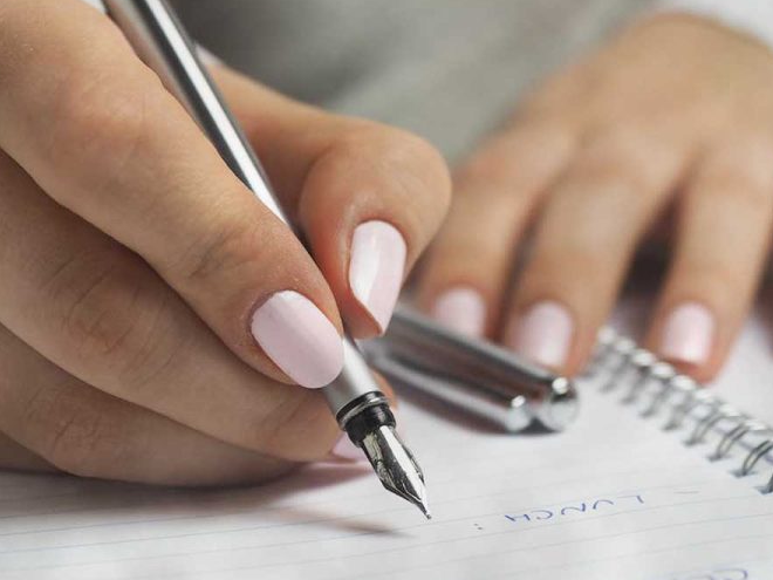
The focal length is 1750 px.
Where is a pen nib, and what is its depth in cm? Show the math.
Location: (396, 466)
Opposite edges: (371, 431), (430, 517)
Span in the image = √((430 − 371)² + (517 − 431)²) = 104 px
Real span ≈ 1.6 cm
Depth = focal length × real span / span in the image = 1750 × 1.6 / 104 = 26.9 cm
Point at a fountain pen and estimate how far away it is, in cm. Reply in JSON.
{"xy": [231, 144], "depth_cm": 28.5}
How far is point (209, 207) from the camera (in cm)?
26.0
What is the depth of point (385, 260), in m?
0.28
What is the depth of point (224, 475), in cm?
28.4
